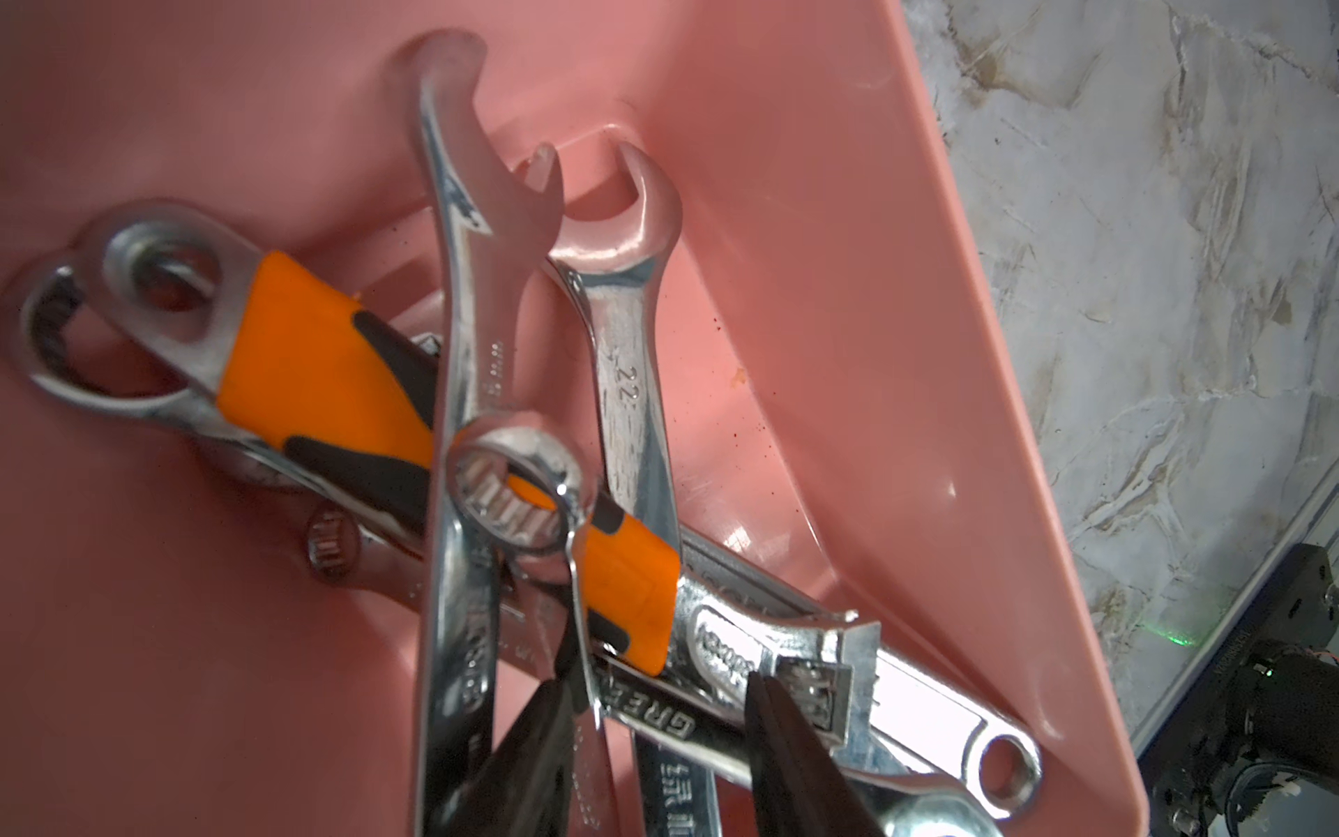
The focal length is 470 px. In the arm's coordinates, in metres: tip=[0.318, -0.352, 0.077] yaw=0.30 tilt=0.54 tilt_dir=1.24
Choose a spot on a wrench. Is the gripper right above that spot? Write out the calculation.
Wrench: pixel (607, 259)
Going straight down, the gripper lands at: (600, 594)
Offset right in the picture ≈ -0.004 m
Offset up in the picture ≈ 0.091 m
Picture right, in the arm's axes = (cos(yaw), sin(yaw)) = (cos(0.30), sin(0.30)) = (0.955, 0.296)
Picture up, in the arm's axes = (-sin(yaw), cos(yaw)) = (-0.296, 0.955)
Move = offset right × picture right + offset up × picture up = -0.004 × (0.955, 0.296) + 0.091 × (-0.296, 0.955) = (-0.031, 0.086) m
Goal = tip + move = (0.318, -0.352) + (-0.031, 0.086) = (0.287, -0.266) m
Length of the move = √((-0.031)² + 0.086²) = 0.091 m
Lined up (within 0.02 m)? 0.091 ≥ 0.02, so no
